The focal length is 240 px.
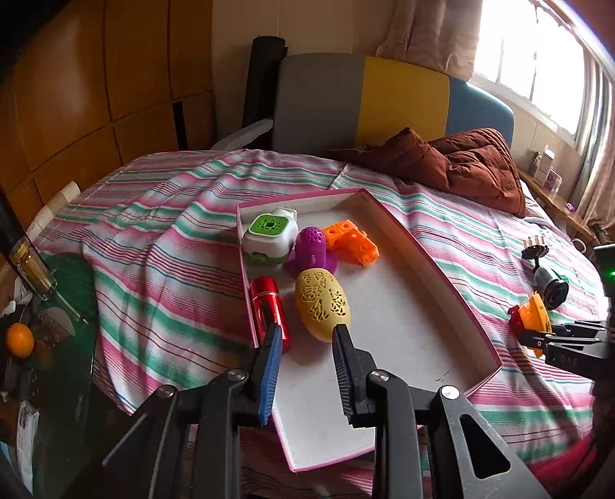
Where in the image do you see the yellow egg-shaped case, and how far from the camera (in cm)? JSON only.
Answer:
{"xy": [323, 303], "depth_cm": 18.6}

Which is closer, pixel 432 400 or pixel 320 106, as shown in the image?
pixel 432 400

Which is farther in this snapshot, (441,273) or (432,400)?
(441,273)

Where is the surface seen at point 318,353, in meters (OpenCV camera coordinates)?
(0.010, 0.070, 0.184)

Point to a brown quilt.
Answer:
[461, 161]

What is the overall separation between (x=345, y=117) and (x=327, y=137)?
125 mm

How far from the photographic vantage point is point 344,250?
26.8 centimetres

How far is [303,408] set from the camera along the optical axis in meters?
0.15

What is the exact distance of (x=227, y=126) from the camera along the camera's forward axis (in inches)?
46.87

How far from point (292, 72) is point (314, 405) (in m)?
1.14

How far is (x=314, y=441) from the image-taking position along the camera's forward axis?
0.13 m

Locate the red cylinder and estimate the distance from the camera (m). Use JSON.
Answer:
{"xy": [269, 307], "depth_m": 0.190}

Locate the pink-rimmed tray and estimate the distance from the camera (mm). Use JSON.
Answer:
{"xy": [410, 320], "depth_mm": 207}

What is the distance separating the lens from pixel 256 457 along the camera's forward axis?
125 millimetres

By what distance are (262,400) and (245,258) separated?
0.643 feet

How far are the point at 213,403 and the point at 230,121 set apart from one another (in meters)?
1.50

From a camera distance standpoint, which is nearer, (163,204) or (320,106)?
(163,204)

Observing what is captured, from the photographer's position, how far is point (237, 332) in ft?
0.65

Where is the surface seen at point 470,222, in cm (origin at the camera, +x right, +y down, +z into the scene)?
(30.7, -8.5, 35.6)

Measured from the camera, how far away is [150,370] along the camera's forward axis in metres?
0.16

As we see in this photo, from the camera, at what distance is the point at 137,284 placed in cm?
22.8
